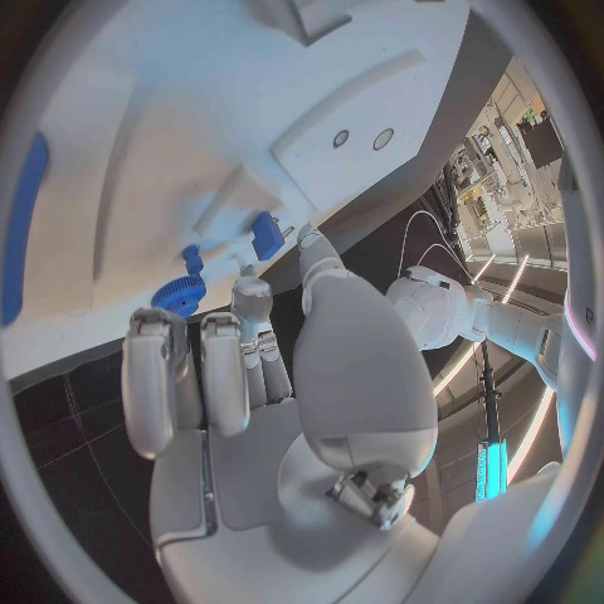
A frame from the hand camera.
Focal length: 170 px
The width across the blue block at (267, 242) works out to 2.2 cm.
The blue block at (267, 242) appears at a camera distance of 12.4 cm.
